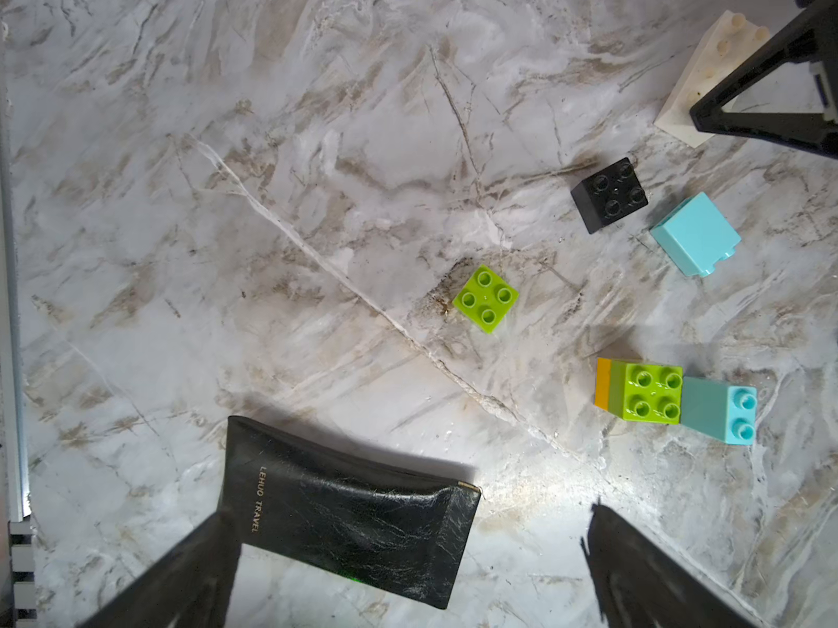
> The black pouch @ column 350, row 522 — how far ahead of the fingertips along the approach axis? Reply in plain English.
The along-axis distance from the fingertips to the black pouch @ column 350, row 522 works out to 9.3 centimeters.
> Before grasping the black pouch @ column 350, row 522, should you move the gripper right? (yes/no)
no
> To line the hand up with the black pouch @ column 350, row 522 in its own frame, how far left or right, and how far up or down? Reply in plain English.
To line the gripper up with the black pouch @ column 350, row 522 in its own frame, it should move 4.1 centimeters left and 12.8 centimeters down.
